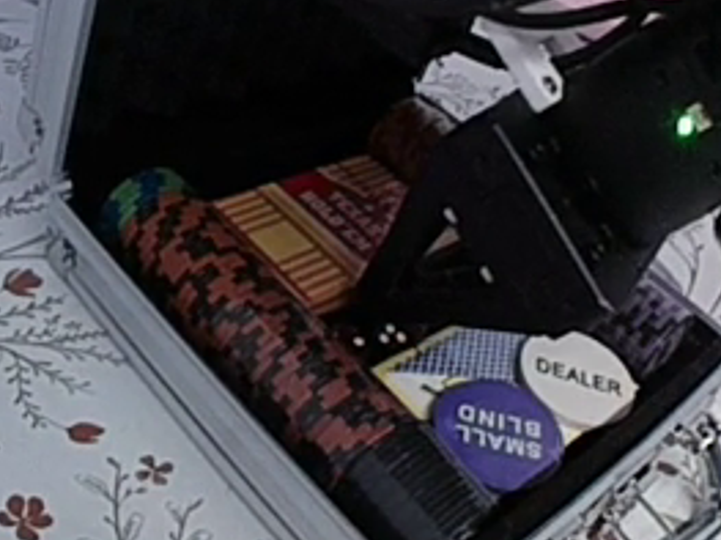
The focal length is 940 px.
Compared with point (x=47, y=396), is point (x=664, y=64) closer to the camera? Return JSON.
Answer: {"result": true}
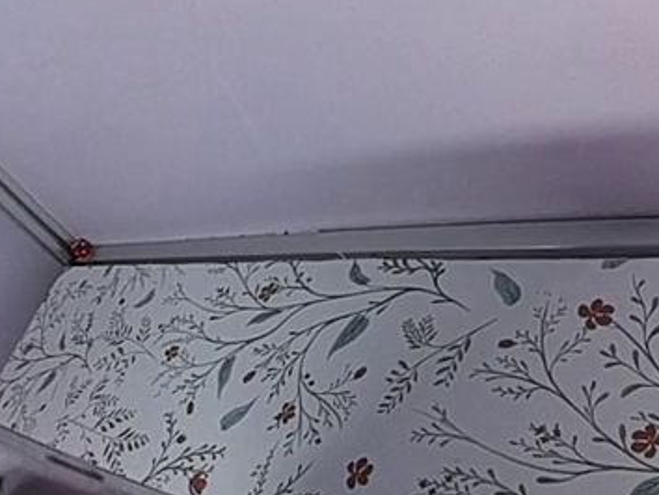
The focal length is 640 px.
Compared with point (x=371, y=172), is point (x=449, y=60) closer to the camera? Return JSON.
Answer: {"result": true}
